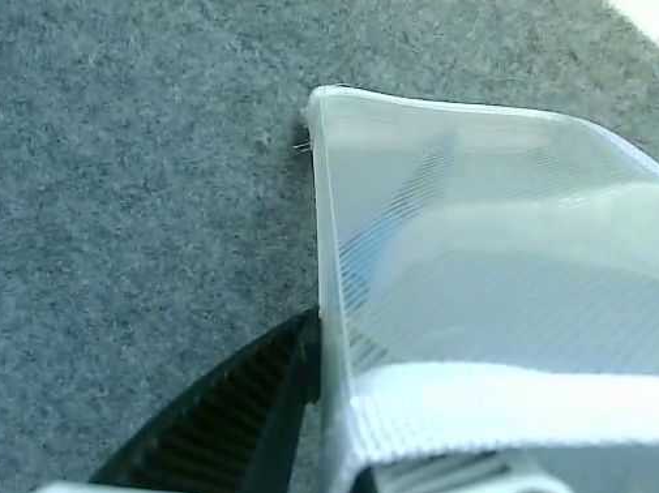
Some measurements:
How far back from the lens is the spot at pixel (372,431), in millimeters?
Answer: 95 mm
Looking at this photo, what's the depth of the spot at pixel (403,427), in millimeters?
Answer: 95 mm
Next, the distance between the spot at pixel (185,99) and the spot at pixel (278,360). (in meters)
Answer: 0.190 m
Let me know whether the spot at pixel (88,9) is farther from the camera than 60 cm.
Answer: Nope
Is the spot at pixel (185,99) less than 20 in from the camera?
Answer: Yep
